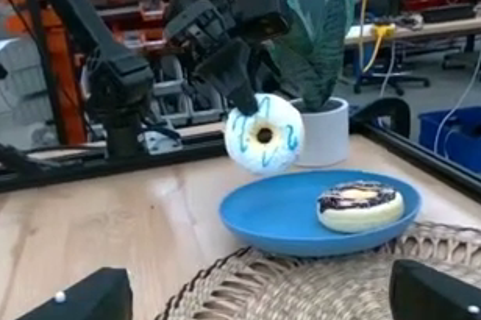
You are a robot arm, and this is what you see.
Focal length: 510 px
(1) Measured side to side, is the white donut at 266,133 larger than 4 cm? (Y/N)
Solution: Y
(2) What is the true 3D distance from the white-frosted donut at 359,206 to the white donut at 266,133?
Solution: 12.3 cm
